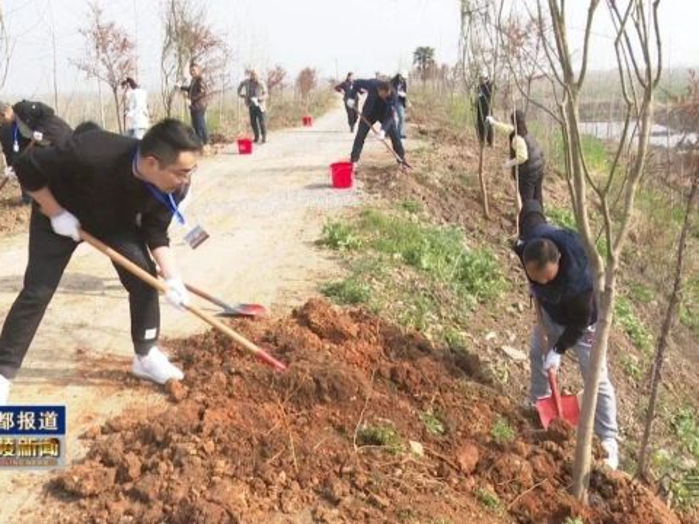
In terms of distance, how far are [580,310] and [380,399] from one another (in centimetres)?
122

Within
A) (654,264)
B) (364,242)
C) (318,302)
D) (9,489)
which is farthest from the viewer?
(654,264)

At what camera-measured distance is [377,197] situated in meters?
8.13

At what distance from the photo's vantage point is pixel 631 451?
16.1ft

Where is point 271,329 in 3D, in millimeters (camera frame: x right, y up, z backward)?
(-473, -412, -4131)

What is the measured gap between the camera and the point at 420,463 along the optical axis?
3.09m

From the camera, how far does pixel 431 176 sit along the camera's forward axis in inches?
370

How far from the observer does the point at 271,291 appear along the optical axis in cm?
515

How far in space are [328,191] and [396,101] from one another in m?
2.93

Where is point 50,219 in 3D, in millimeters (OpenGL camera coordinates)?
(-1379, 198, -3151)

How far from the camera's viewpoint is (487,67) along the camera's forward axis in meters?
7.69

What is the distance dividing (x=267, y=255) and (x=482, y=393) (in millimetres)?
2687

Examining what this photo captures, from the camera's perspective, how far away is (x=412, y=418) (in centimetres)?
349

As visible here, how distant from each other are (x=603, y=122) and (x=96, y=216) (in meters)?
30.0

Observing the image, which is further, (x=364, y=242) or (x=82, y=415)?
(x=364, y=242)

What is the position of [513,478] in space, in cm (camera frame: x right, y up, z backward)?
(79, -104, -325)

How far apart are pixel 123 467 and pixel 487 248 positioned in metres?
5.52

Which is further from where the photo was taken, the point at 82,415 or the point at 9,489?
the point at 82,415

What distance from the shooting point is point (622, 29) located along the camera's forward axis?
2.46 m

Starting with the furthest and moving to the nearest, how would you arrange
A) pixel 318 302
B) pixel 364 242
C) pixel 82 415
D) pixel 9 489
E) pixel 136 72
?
pixel 136 72, pixel 364 242, pixel 318 302, pixel 82 415, pixel 9 489

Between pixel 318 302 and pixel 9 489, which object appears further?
pixel 318 302

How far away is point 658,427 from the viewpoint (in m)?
5.53

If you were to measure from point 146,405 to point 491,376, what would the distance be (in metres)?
2.45
